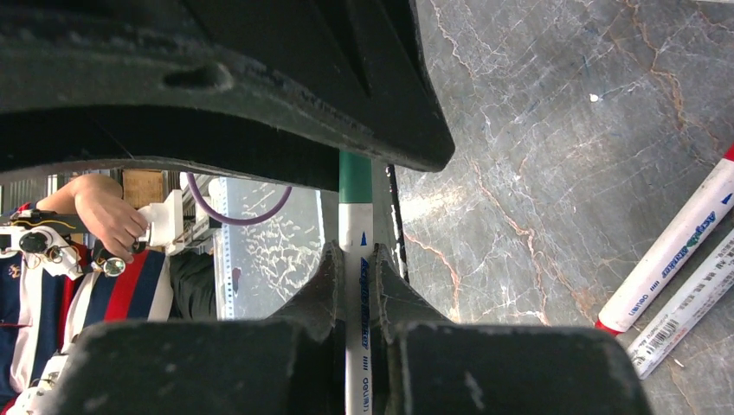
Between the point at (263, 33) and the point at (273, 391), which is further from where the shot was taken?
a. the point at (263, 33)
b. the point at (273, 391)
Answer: a
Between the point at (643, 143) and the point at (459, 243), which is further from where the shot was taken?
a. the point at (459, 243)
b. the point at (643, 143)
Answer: a
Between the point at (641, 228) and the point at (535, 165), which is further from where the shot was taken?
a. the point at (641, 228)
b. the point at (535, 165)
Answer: b
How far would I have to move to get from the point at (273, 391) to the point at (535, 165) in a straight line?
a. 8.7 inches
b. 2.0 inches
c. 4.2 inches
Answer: a
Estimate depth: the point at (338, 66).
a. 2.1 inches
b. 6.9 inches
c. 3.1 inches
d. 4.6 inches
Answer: c
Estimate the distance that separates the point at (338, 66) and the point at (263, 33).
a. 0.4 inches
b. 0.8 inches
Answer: b
